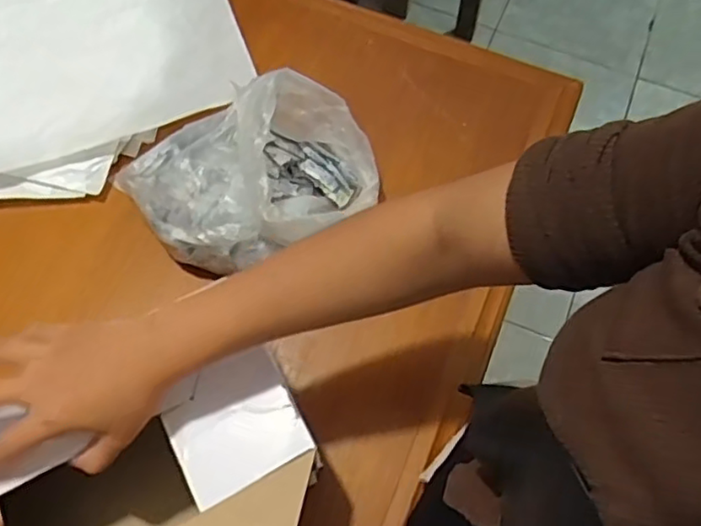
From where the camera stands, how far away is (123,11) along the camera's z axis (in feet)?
2.31

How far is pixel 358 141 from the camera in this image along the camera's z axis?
62.1 cm

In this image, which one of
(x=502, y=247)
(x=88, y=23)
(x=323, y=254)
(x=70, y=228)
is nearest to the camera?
(x=502, y=247)

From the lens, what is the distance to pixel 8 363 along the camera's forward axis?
1.380 feet

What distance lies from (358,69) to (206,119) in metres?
0.20

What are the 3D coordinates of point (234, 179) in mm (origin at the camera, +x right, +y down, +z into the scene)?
(-104, -75, 579)

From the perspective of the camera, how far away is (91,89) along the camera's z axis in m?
0.68

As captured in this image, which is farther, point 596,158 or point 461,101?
point 461,101

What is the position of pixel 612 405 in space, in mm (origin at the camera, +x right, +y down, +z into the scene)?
(97, 53, 239)

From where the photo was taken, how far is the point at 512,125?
69.2 centimetres

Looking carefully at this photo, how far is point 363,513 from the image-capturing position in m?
0.54

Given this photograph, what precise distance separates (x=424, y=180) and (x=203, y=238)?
10.45 inches

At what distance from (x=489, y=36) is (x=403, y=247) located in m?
1.45

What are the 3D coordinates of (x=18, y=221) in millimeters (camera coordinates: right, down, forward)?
(-324, -41, 636)

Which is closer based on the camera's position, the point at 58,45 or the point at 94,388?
the point at 94,388

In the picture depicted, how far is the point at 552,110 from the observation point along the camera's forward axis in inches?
27.51

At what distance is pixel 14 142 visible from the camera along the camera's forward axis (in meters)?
0.64

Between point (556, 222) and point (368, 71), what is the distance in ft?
1.51

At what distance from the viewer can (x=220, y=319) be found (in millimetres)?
405

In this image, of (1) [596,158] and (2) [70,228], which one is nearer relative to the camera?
(1) [596,158]

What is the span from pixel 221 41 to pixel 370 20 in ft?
0.59

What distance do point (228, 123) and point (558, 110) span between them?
366 millimetres

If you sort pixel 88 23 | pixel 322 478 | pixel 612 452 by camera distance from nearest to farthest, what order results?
pixel 612 452 → pixel 322 478 → pixel 88 23
